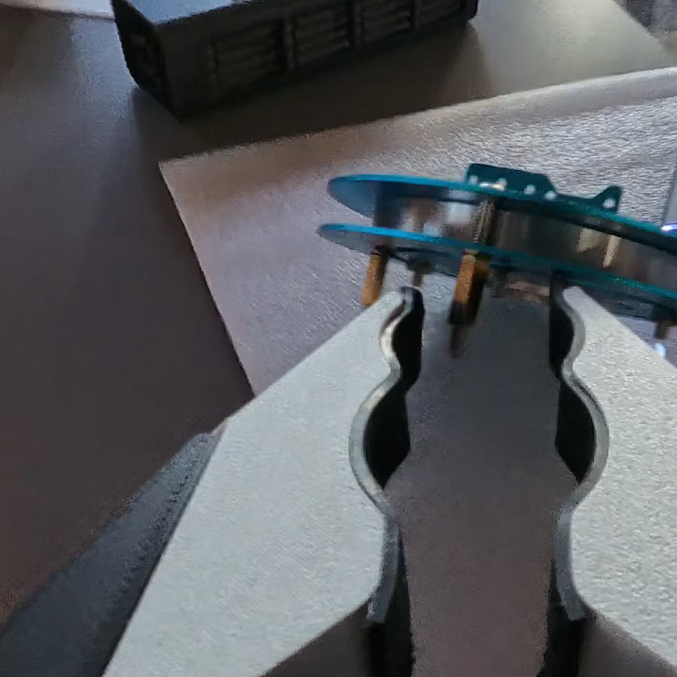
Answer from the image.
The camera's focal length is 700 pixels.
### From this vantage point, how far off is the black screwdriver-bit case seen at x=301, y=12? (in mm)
305 millimeters.

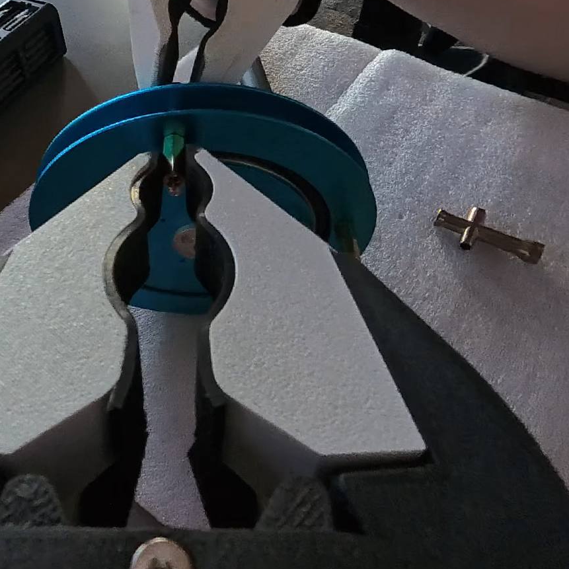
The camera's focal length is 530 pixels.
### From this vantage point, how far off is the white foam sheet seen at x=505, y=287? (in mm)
266 millimeters.

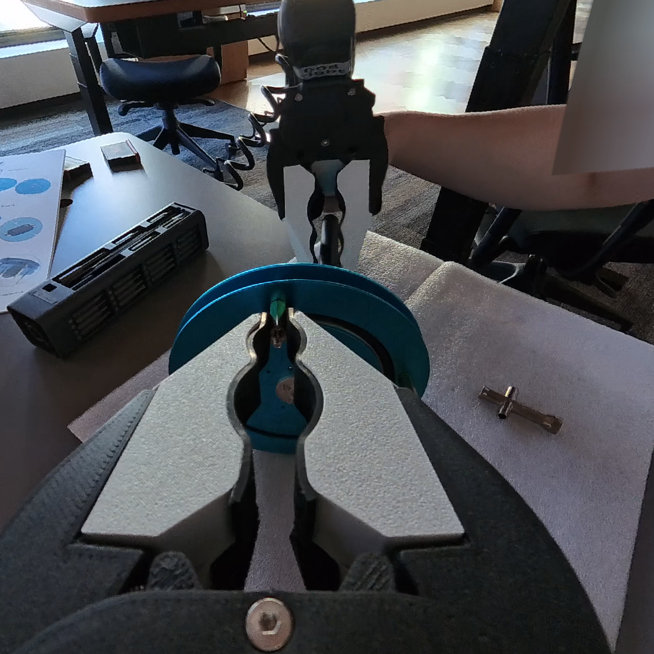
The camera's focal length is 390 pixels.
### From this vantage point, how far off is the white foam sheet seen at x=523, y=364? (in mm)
290 millimeters.

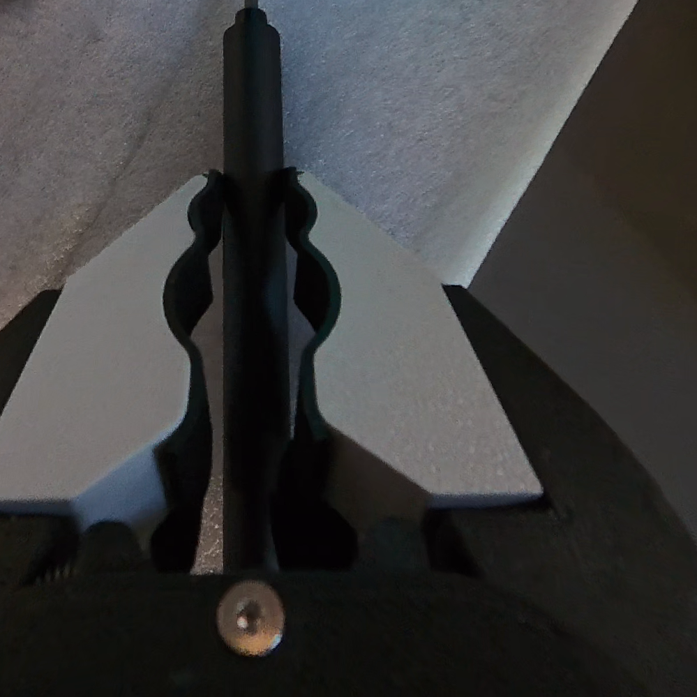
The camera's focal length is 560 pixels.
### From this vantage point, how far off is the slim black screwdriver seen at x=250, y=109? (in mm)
130 millimeters.

